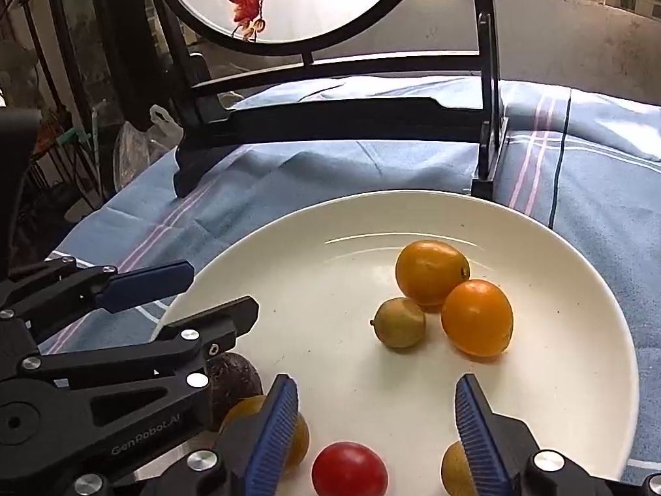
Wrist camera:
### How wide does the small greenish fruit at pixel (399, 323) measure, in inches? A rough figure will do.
1 in or so.

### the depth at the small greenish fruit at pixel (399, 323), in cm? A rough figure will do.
It's about 20 cm away.

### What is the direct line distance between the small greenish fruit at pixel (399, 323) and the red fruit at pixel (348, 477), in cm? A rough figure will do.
Around 8 cm.

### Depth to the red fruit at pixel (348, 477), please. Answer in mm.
About 141 mm.

